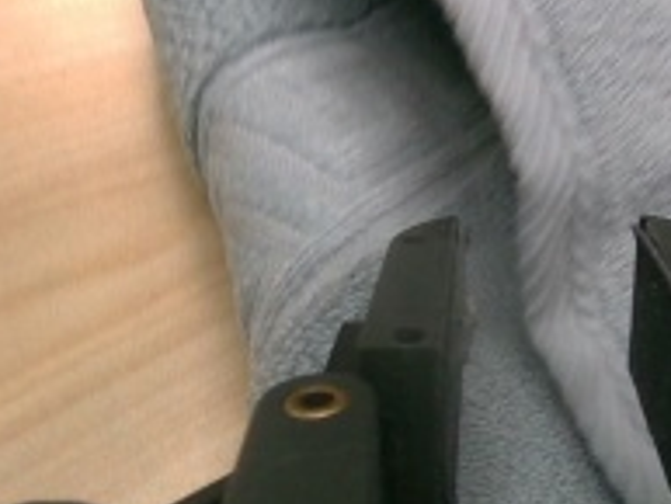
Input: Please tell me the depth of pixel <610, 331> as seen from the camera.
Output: About 14.3 centimetres.
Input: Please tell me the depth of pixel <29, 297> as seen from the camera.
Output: About 15.3 centimetres.
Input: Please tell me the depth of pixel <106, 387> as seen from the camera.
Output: About 14.5 centimetres.
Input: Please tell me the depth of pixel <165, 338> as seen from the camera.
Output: About 15.2 centimetres.
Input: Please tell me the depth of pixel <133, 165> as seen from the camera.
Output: About 17.5 centimetres.
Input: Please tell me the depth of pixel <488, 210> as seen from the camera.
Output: About 15.9 centimetres.
